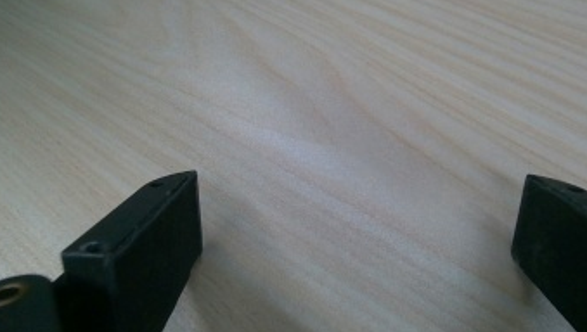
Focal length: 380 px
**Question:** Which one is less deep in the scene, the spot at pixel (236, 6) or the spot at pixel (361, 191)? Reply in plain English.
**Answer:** It looks like the spot at pixel (361, 191) is nearer.

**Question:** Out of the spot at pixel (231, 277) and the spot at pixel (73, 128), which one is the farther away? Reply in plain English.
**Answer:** Looks like the spot at pixel (73, 128).

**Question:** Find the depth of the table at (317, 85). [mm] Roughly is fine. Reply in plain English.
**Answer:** 131mm.

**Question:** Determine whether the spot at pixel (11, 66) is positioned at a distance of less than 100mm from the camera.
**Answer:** no

